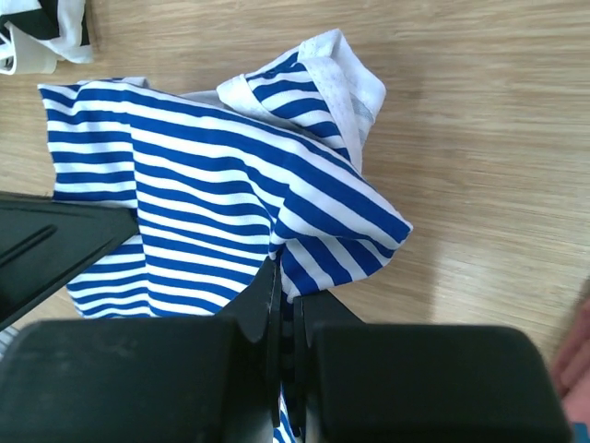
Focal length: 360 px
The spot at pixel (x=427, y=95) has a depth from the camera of 18 centimeters.
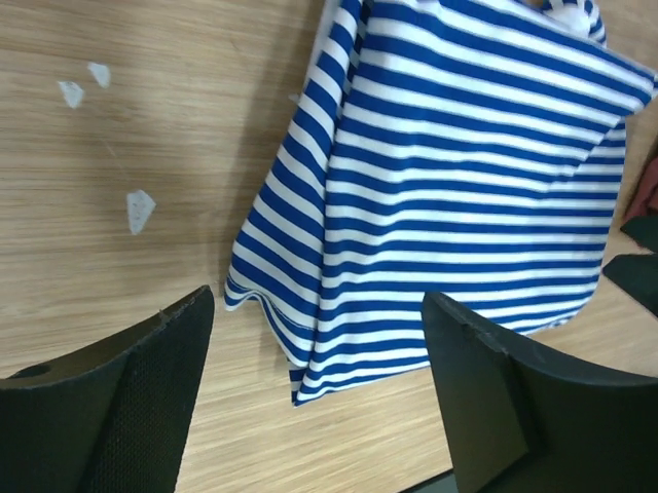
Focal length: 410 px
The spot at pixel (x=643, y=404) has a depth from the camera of 5 centimeters.
